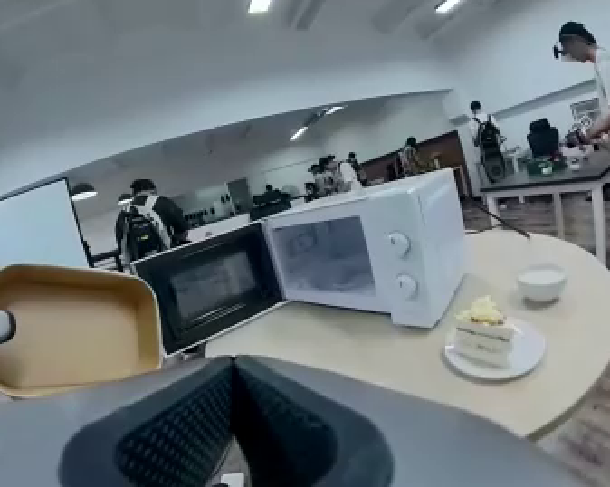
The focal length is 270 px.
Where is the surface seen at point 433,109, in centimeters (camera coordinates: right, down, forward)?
(250.3, -241.9, 474.2)

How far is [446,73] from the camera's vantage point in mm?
4200

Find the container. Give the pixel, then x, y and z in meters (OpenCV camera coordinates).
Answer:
[75,330], at (-0.203, 0.086, 0.190)

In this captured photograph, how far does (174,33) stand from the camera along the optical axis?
2526 mm

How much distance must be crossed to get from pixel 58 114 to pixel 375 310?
146.77 inches

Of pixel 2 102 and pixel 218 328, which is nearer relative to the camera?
pixel 218 328

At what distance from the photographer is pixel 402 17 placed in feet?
10.825

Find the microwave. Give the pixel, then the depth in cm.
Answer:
(370, 245), 51.7 cm

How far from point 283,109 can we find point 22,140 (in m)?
3.337

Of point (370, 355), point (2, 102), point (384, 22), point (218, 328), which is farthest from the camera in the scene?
point (384, 22)

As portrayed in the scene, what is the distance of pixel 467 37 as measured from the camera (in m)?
3.576

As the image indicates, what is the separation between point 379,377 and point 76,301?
0.410 m

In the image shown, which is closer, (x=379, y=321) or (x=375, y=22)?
(x=379, y=321)

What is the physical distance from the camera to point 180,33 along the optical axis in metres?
2.555

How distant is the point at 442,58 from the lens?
163.63 inches

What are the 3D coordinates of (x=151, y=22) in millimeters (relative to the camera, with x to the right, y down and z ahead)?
(-1647, -2551, 2204)

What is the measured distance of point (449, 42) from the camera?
3.930 m

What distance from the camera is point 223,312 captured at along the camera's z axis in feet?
2.190

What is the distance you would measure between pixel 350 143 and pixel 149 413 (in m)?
5.226
